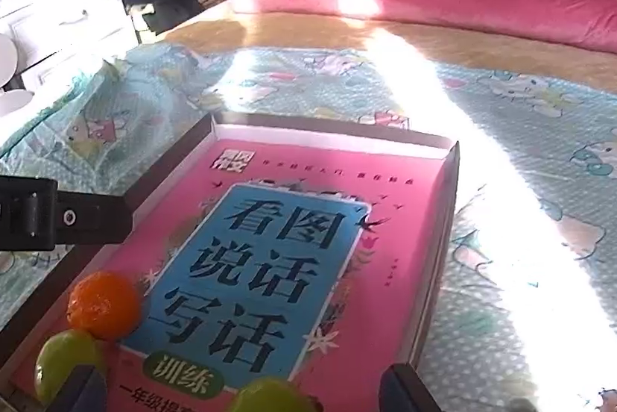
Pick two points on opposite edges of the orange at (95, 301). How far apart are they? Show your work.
Actual span ≈ 4.5 cm
Endpoints: (70, 291), (140, 319)
Apparent span = √((140 − 70)² + (319 − 291)²) = 75 px
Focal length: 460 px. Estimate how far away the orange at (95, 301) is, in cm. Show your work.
Distance from the camera = focal length × actual span / apparent span = 460 × 4.5 / 75 = 27.6 cm
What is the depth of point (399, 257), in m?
0.279
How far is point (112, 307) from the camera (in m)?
0.252
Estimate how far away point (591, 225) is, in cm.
27.5
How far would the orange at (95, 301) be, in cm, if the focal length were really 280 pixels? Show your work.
Distance from the camera = focal length × actual span / apparent span = 280 × 4.5 / 75 = 16.8 cm
